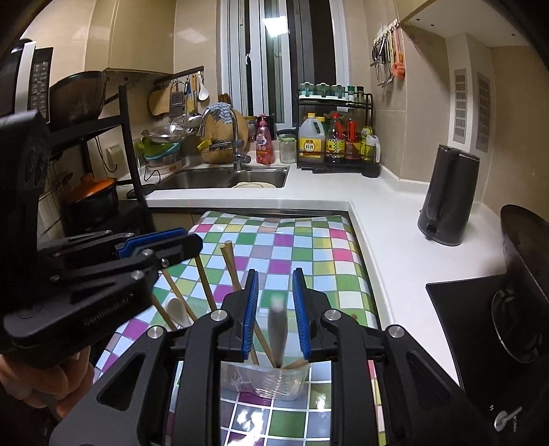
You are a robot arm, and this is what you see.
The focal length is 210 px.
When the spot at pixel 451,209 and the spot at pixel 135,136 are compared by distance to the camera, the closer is the spot at pixel 451,209.
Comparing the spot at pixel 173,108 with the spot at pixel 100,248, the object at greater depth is the spot at pixel 173,108.
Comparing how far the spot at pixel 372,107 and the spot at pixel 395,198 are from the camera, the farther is the spot at pixel 372,107.
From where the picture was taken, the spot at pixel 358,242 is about 0.571 metres away.
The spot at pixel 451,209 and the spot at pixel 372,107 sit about 0.744 metres from each other.
